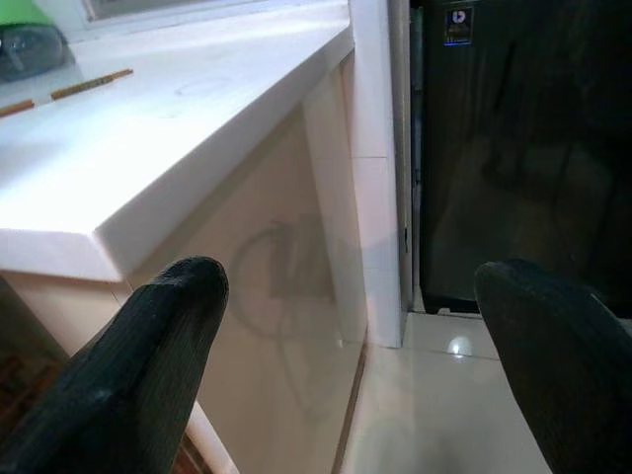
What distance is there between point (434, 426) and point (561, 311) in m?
0.869

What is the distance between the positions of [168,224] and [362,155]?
52.9cm

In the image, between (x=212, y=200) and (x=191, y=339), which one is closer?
(x=191, y=339)

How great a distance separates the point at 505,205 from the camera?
2.959 feet

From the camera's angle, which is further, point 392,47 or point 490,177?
point 490,177

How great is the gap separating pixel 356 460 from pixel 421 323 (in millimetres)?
351

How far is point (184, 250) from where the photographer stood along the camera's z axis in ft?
0.870

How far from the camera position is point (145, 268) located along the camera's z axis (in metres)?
0.230

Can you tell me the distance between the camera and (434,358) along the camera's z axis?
3.011 ft

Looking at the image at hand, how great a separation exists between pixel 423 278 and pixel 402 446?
0.433 m

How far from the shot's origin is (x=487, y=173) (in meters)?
0.863

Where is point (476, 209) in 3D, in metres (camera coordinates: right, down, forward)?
(0.360, -0.062, 0.923)

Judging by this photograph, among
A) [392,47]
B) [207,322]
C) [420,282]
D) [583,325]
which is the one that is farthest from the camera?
[420,282]

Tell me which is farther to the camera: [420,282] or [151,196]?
[420,282]

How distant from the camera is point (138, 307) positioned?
0.072 meters

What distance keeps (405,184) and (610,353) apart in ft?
2.465

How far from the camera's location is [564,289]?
76mm

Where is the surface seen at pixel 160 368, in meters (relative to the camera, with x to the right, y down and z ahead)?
(-0.026, 0.021, 0.065)

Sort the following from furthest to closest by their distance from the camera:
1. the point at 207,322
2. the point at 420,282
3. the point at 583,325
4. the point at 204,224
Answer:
the point at 420,282 → the point at 204,224 → the point at 207,322 → the point at 583,325

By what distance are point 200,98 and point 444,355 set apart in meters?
0.788

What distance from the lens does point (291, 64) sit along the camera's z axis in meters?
0.423

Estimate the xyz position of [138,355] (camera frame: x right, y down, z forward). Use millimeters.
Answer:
(-28, 18, 62)

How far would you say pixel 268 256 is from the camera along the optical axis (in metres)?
0.408
